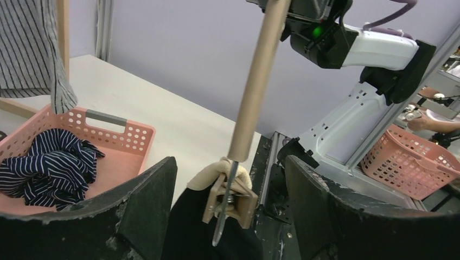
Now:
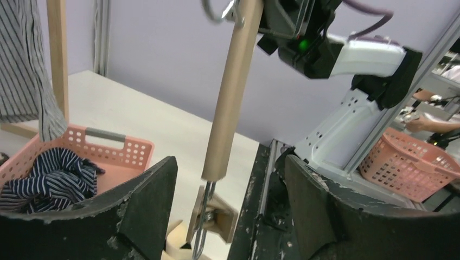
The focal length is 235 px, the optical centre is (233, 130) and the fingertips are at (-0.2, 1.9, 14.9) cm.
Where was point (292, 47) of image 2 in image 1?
[305, 34]
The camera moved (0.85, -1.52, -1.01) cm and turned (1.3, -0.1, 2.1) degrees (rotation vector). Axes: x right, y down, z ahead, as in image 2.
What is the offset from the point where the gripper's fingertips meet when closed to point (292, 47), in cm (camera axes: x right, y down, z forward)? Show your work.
In image 1: (305, 34)
Lens distortion: small
Corrected for the turn = (305, 34) rotated by (-1.3, 0.1, -2.1) degrees = (301, 38)
Shift in x = 301 - 292 = 9 px, too small to triangulate
Depth ~ 33.3 cm
Right of the camera = (x - centre x) * depth / focal length = (292 - 233) * 33.3 / 235 = 8.4 cm
Down from the camera = (y - centre y) * depth / focal length = (47 - 130) * 33.3 / 235 = -11.8 cm
Offset = (right, down, depth) - fingertips = (8.4, -11.8, 33.3) - (-0.2, 1.9, 14.9) = (8.6, -13.7, 18.4) cm
Between the fingers? no
